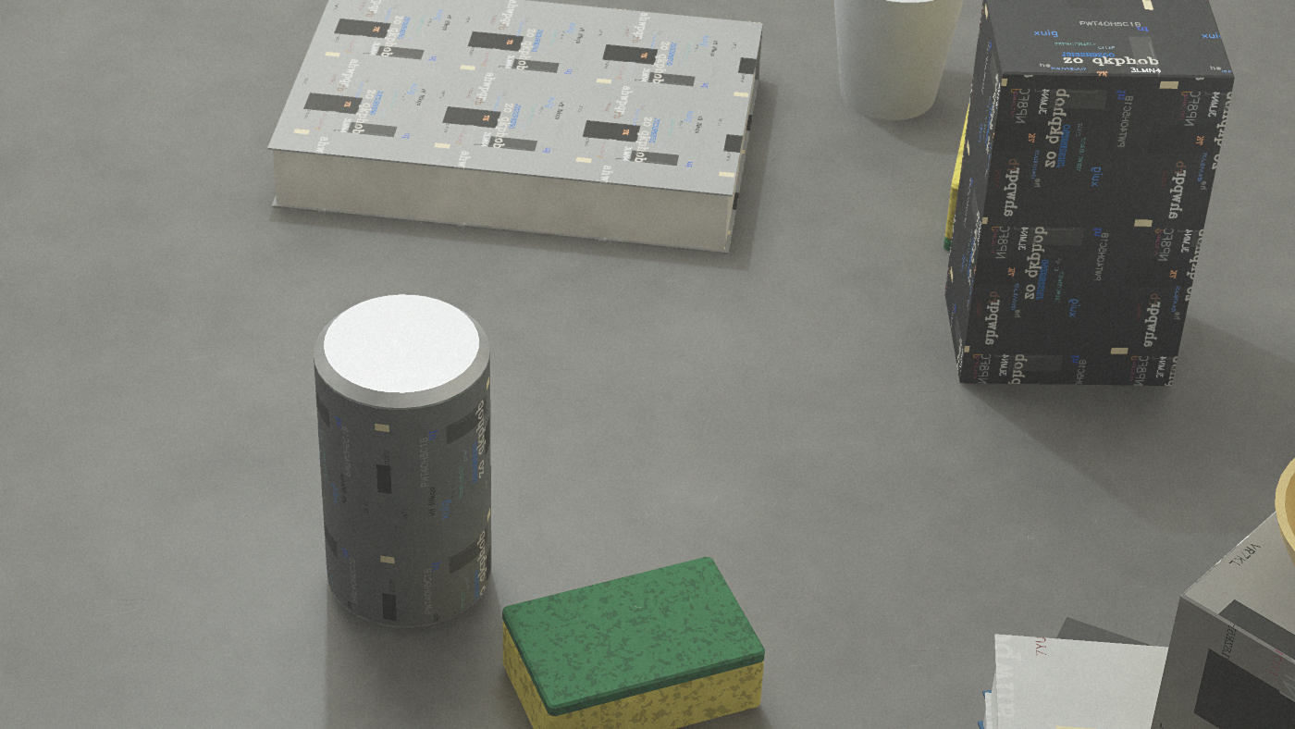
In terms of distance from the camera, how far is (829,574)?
1092 mm

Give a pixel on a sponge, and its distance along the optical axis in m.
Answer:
(635,652), 1.010 m

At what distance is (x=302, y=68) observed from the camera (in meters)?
1.301

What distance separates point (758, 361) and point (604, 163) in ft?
0.418

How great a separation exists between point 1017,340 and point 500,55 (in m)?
0.309

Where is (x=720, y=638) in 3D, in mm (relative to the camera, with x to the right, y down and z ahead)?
(28, 104, 1018)

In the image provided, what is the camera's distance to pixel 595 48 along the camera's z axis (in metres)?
1.323

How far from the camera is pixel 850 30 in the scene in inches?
51.83

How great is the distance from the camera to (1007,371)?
3.881 feet

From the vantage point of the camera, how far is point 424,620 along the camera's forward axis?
3.456 feet

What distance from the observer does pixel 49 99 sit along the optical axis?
1.335m

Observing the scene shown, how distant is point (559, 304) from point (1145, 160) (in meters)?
0.276

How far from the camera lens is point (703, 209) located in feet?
4.075

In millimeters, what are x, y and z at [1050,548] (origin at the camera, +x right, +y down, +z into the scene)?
(166, 76, 1108)

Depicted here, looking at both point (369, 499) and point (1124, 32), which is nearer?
point (369, 499)

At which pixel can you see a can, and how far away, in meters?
(405,459), 0.998 meters

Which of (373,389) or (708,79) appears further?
(708,79)

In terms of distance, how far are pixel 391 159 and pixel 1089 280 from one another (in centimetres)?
32.8

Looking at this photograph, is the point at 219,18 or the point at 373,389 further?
the point at 219,18
